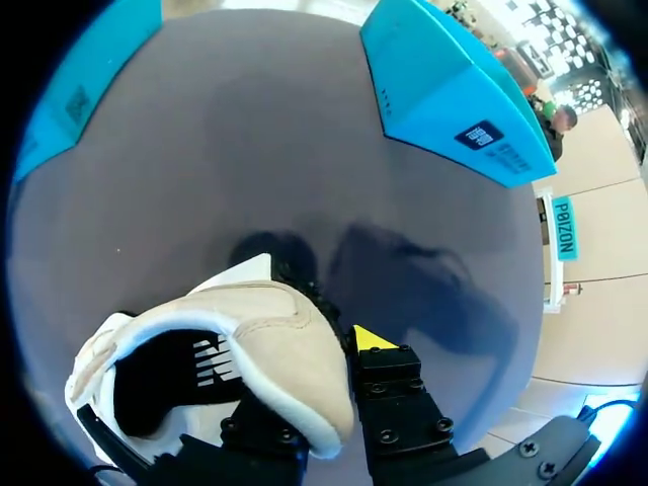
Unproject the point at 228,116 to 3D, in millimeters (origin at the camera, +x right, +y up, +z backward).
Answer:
(-107, 128, -158)

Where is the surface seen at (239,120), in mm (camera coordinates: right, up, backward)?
(-95, 123, -163)

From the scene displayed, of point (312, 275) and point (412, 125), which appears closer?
point (312, 275)

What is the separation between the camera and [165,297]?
128 millimetres

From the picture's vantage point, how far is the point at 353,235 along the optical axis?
19.6 centimetres

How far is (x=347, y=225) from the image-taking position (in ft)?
0.64

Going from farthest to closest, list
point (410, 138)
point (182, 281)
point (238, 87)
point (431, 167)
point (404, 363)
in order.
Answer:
1. point (431, 167)
2. point (410, 138)
3. point (238, 87)
4. point (182, 281)
5. point (404, 363)

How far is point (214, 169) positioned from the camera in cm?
15.2

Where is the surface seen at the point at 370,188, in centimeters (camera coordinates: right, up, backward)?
(3.2, 6.1, -20.7)

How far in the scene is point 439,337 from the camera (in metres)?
0.23

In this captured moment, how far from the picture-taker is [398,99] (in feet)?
0.62

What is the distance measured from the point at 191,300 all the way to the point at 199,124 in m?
0.17

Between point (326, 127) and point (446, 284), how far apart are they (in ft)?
0.75

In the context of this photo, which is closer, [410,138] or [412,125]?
[412,125]

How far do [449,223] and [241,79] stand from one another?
31.0cm

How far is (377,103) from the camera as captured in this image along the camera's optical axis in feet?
0.75

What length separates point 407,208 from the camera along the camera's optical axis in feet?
0.73

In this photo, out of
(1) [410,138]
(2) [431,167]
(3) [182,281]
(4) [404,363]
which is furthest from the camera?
(2) [431,167]

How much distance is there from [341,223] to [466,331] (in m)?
0.24

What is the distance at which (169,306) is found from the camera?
70mm

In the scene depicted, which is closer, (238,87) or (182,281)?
(182,281)

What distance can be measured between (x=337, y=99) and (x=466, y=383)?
45.1cm

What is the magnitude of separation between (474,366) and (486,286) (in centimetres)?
13.6
